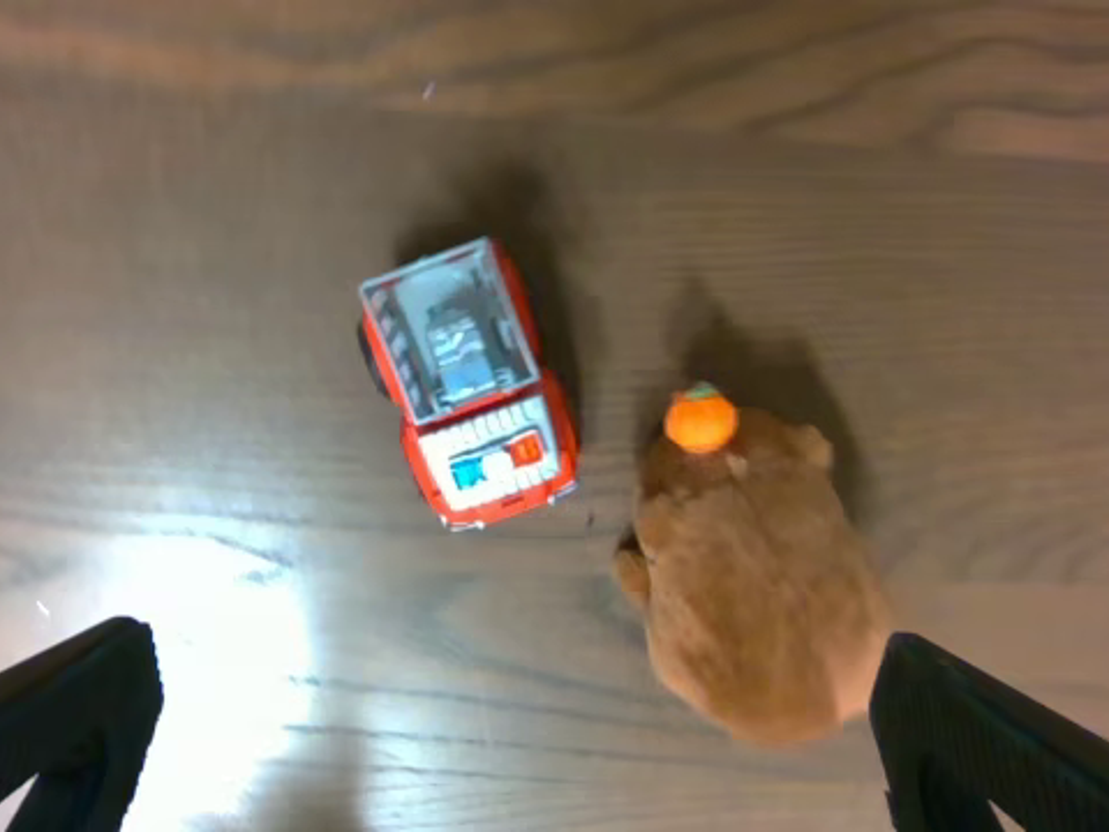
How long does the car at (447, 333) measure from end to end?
about 84 millimeters
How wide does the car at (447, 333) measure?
about 43 millimeters
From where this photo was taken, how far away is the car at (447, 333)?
about 217 millimeters
